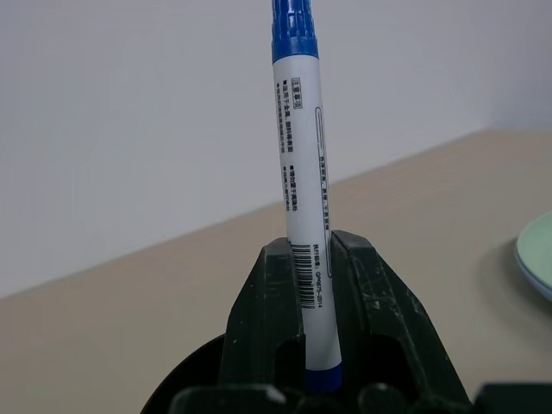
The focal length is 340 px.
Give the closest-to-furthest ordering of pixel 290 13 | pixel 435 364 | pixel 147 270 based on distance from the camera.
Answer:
pixel 435 364 → pixel 290 13 → pixel 147 270

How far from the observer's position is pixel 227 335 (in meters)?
0.063

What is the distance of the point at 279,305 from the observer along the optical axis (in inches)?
2.56

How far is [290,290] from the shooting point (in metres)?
0.069

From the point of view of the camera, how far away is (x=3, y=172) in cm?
45.0

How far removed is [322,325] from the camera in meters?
0.093

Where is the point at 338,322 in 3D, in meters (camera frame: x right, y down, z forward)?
(0.016, 0.029, 0.086)

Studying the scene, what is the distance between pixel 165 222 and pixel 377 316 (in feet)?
1.706

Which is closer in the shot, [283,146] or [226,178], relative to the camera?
[283,146]

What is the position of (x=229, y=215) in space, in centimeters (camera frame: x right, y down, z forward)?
(-7.8, 1.1, 57.6)

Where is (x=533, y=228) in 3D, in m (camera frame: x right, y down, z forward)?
(0.243, 0.019, 0.317)

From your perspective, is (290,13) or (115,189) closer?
(290,13)

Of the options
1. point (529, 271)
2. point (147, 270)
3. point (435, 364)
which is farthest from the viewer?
point (147, 270)

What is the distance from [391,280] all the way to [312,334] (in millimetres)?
32

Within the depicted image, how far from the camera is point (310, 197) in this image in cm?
9.1

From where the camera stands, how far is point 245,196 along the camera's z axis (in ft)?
1.899

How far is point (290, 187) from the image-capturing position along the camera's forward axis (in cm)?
9.2

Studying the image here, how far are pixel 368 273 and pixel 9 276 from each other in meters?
0.590

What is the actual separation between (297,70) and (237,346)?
0.221 ft

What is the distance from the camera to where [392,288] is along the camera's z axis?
6.9 centimetres

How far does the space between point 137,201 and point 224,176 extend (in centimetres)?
14.0

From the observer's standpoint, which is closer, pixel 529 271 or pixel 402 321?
pixel 402 321
